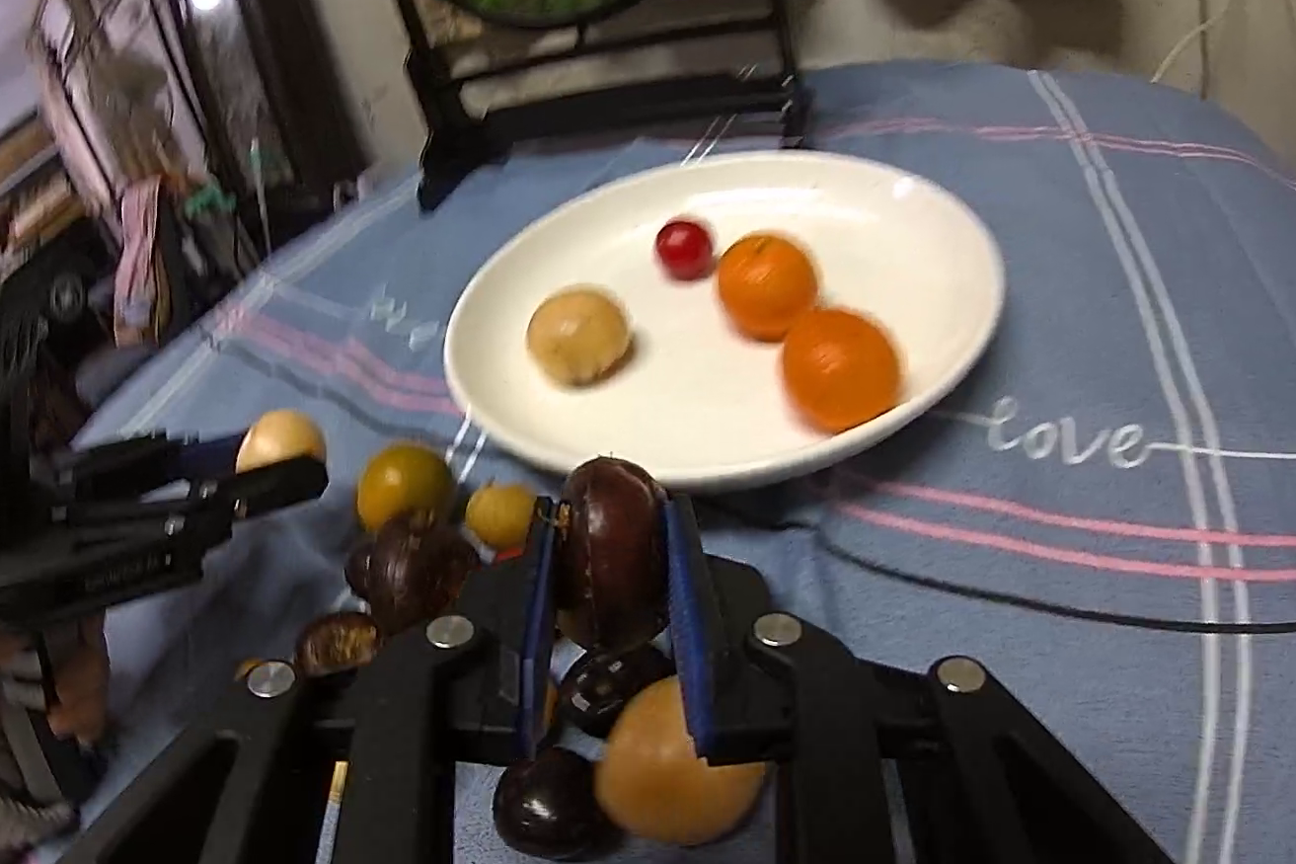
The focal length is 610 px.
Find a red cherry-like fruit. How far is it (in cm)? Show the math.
Pixel: (684, 246)
Edges: (684, 218), (684, 280)
Size in the image = 280 − 218 = 62 px
True size ≈ 3.2 cm
Depth = focal length × true size / size in the image = 610 × 3.2 / 62 = 31.5 cm
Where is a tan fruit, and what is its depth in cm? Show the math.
Pixel: (577, 340)
Edges: (538, 368), (619, 304)
Size in the image = √((619 − 538)² + (368 − 304)²) = 103 px
True size ≈ 4.5 cm
Depth = focal length × true size / size in the image = 610 × 4.5 / 103 = 26.7 cm
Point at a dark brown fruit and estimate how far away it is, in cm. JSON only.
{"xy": [612, 552], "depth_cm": 11.0}
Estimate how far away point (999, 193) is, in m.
0.299
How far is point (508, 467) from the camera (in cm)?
25.1
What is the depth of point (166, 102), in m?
1.557
